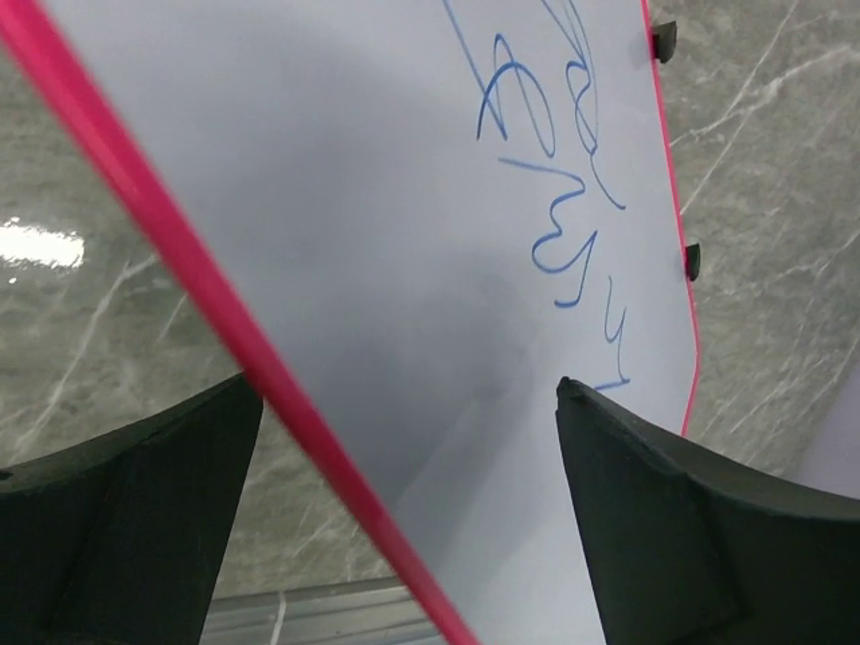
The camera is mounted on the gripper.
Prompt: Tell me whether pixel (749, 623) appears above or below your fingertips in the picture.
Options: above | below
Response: below

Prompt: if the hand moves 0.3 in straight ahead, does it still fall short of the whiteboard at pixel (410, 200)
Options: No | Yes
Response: Yes

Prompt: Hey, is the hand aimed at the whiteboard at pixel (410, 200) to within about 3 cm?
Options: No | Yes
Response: No

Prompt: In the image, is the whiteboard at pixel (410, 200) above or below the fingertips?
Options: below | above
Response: above

